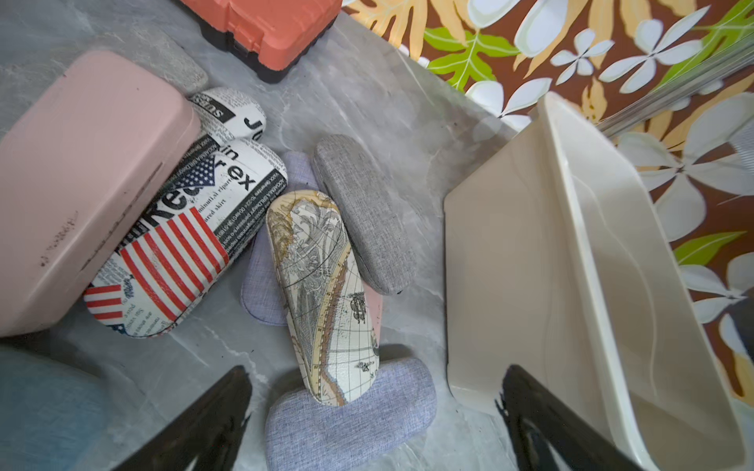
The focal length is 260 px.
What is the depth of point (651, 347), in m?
0.297
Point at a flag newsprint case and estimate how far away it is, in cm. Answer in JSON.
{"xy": [184, 245], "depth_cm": 18.5}
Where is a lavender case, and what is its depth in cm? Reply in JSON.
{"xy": [350, 420], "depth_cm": 21.4}
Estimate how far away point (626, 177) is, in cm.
35.2
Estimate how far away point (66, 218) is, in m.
0.148
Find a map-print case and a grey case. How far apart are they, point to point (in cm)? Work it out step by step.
Map-print case: pixel (323, 294), depth ≈ 19.8 cm
Grey case: pixel (363, 212), depth ≈ 24.0 cm
Gap across the image ≈ 6.7 cm
Depth gap = 24.0 − 19.8 = 4.2 cm
Straight-line distance = √(gap across the image² + depth gap²) = √(6.7² + 4.2²) = 7.9 cm
